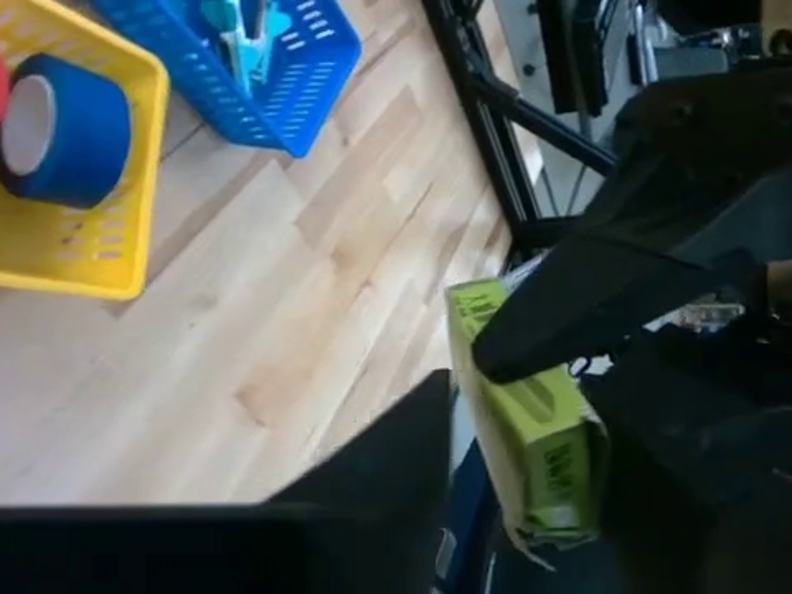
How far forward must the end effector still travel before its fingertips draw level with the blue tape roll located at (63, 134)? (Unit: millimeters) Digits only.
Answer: 122
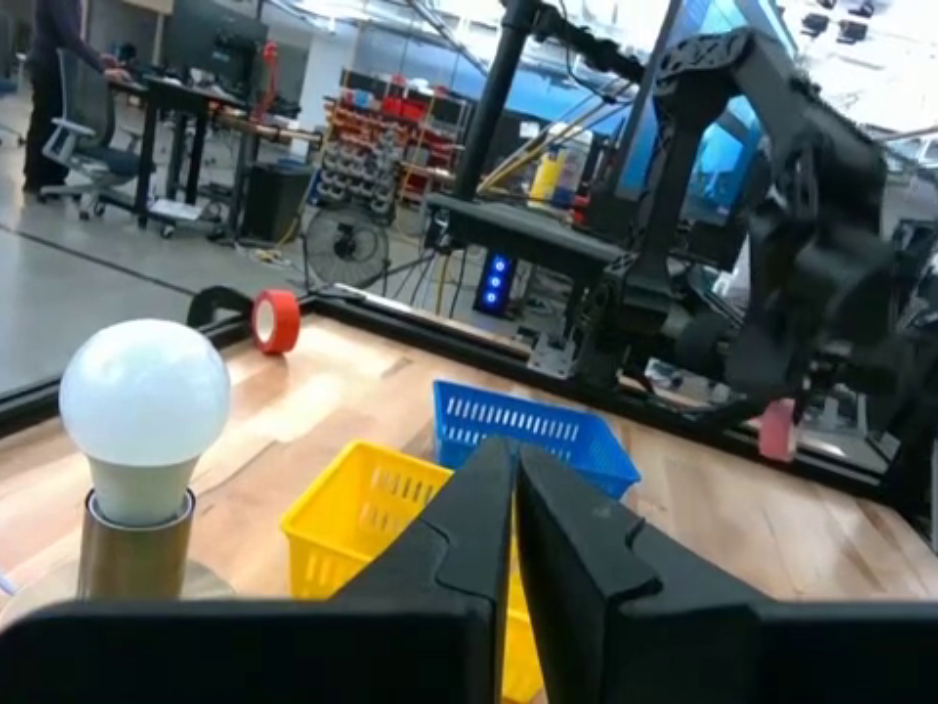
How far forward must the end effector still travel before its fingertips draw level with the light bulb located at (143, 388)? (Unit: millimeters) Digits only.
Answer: 96
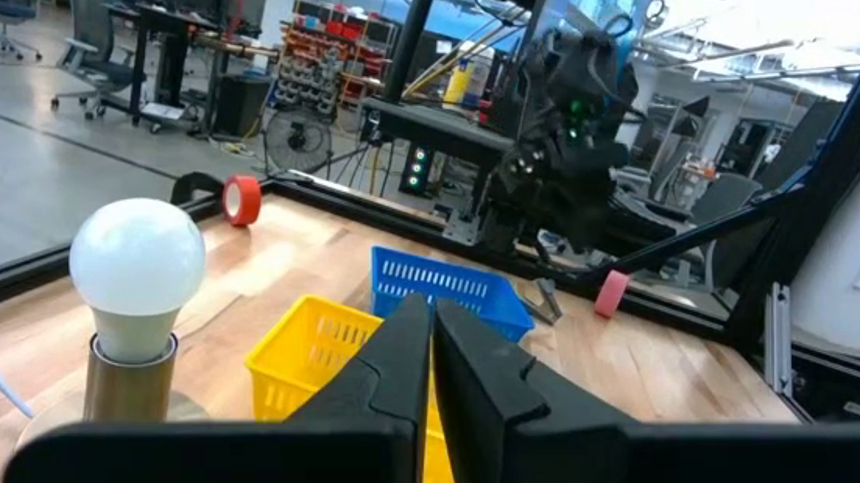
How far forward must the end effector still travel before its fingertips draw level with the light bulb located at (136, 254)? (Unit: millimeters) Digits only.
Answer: 95
